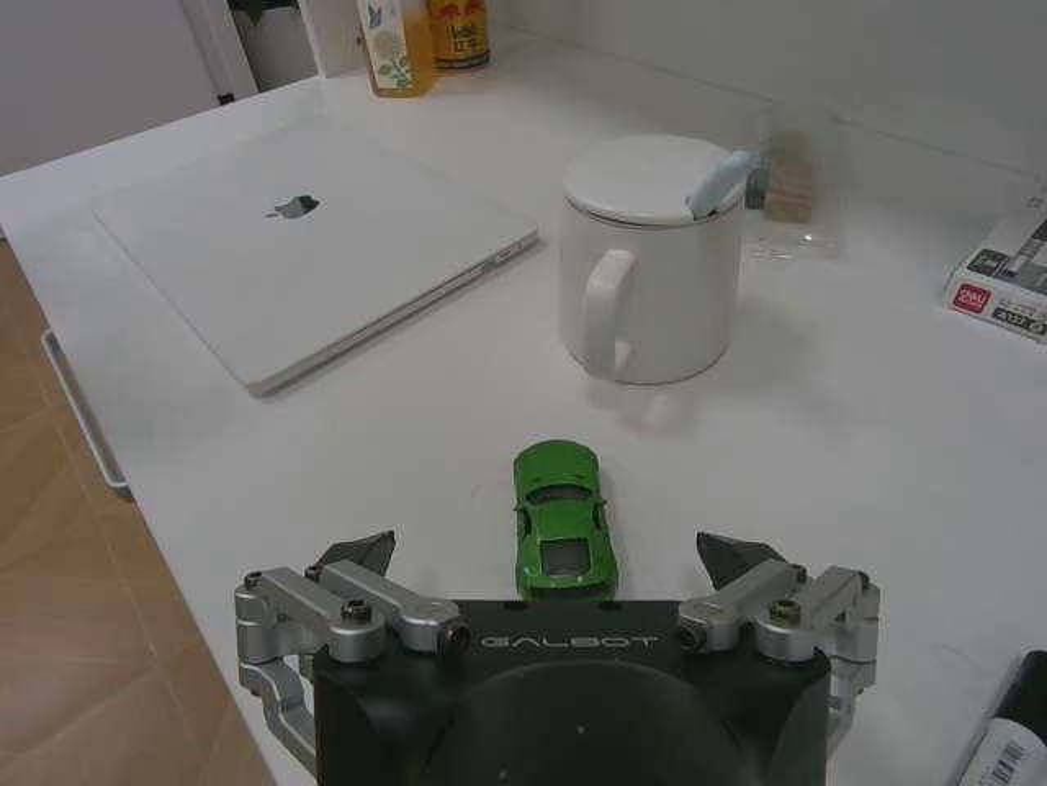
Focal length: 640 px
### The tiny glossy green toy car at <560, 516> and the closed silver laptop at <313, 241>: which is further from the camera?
The closed silver laptop.

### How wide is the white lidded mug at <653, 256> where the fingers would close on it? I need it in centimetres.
8.5 cm.

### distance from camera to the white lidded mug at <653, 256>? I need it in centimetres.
27.5 cm.

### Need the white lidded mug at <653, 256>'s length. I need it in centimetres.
12.3 cm.

